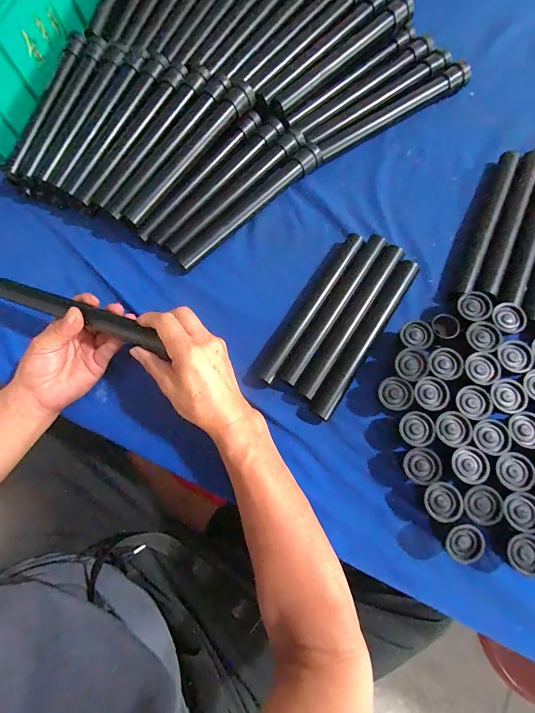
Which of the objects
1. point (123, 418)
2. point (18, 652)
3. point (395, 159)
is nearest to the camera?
point (18, 652)

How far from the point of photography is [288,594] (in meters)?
0.278

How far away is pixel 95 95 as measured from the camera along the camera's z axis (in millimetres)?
474

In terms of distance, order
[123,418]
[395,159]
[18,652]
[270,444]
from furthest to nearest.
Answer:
1. [395,159]
2. [123,418]
3. [270,444]
4. [18,652]

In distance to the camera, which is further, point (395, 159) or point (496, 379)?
point (395, 159)

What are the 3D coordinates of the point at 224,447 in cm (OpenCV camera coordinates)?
(-4.2, 8.8, 32.0)

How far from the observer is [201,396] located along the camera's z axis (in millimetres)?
313

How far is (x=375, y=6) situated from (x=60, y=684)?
82.2 cm

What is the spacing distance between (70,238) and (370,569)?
0.570 meters

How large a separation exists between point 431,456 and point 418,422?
3.6cm

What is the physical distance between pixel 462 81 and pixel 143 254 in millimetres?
518

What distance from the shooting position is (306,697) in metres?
0.228

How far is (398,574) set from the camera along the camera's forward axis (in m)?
0.334

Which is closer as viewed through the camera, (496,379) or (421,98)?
(496,379)

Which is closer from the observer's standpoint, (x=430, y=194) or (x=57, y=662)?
(x=57, y=662)

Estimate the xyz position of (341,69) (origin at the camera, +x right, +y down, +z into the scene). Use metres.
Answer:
(0.107, -0.415, 0.475)

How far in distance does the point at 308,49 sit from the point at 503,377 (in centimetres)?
51.5

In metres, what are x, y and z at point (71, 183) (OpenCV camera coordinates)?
(-0.270, -0.239, 0.453)

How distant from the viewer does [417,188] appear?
1.478 ft

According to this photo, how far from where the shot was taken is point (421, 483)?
325 millimetres

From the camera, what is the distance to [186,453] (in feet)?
1.323

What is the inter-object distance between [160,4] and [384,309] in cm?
60.9

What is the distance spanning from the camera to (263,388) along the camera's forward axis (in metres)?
0.389
